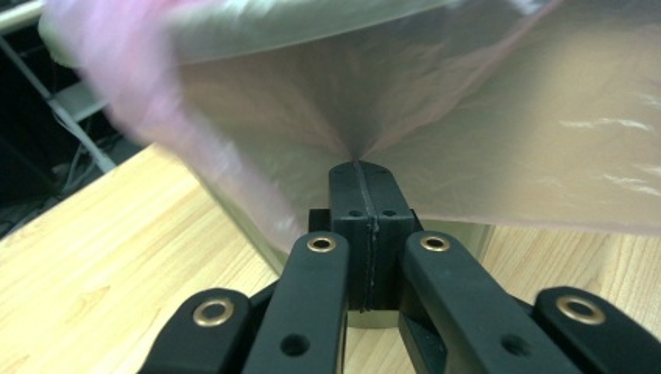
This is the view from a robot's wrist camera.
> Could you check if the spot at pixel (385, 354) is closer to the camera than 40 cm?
yes
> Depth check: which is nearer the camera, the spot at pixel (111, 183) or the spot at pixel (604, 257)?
the spot at pixel (604, 257)
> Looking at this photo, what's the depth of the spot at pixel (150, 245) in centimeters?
31.3 cm
